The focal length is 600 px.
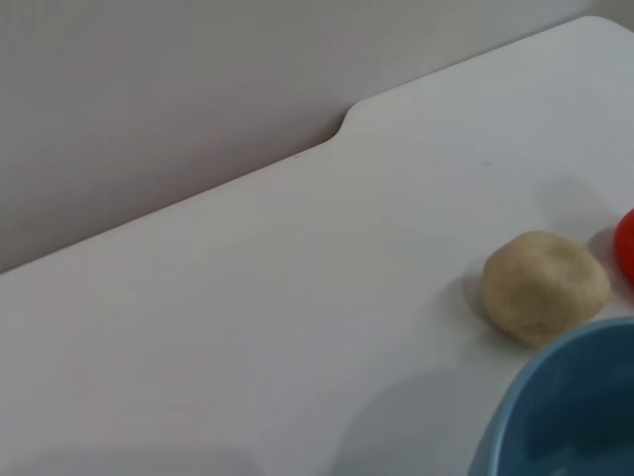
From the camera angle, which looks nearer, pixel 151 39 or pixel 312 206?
pixel 151 39

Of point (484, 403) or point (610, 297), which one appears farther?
point (610, 297)

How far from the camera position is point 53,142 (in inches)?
11.69

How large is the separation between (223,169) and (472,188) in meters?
0.168

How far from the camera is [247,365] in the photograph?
287 mm

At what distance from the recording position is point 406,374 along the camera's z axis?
0.983 feet

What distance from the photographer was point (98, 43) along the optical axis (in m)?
0.279

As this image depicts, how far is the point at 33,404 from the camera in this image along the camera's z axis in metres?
0.256

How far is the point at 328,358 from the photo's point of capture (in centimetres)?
29.7

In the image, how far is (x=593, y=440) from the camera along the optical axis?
0.250m

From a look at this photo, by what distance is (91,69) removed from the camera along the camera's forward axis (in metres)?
0.285

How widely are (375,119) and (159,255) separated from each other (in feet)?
0.669

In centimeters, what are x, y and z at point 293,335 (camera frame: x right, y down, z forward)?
(-0.8, 4.8, 30.3)

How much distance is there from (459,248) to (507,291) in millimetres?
64

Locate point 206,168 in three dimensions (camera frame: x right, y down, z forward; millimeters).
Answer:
(-66, -46, 386)

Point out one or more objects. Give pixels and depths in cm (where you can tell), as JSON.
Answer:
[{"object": "beige ball", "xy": [544, 285], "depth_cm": 30.1}, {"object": "blue bowl", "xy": [576, 416]}]

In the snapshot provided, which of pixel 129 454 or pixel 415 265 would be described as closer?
pixel 129 454

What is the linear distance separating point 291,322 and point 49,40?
171 millimetres
